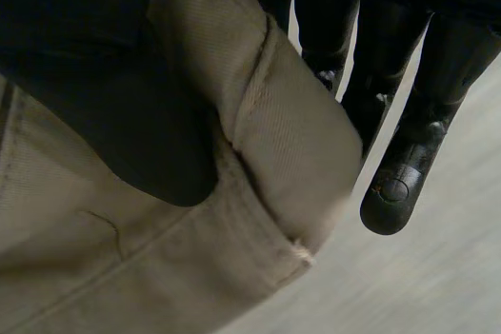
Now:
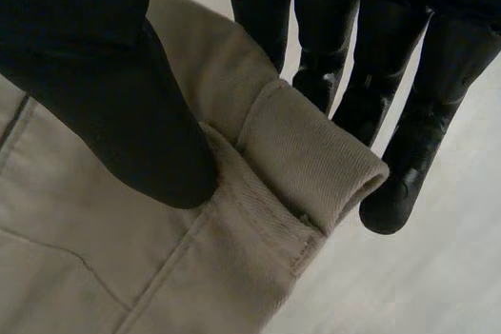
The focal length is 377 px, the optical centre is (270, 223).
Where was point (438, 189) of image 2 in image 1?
[495, 176]
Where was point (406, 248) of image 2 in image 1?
[453, 230]
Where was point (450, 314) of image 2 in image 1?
[485, 299]
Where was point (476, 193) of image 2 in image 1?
out of view
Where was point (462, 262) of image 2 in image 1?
out of view
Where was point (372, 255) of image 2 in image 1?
[419, 232]
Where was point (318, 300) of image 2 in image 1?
[360, 267]
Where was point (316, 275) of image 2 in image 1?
[361, 243]
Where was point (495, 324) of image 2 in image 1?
out of view
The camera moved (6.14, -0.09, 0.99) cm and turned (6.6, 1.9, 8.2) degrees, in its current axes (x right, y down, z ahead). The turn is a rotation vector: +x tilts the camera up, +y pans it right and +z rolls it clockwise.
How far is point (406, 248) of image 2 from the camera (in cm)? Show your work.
Match in image 1: (453, 230)
Lens distortion: small
Without the rotation = (453, 230) rotated by (-6.6, -1.9, -8.2) degrees = (441, 248)
Disparity in x = 441 - 406 = 35 px
Pixels from centre = 441 - 270 = 171 px
Depth = (focal length · move right - pixels from centre · move ahead) / disparity = (377 · 6.14 - 171 · 0.99) / 35 = (2314.78 - 169.29) / 35 = 2145.49 / 35 = 61.3 cm
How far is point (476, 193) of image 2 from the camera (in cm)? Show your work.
Match in image 1: out of view, so can't triangulate
Estimated depth ≈ 63.6 cm
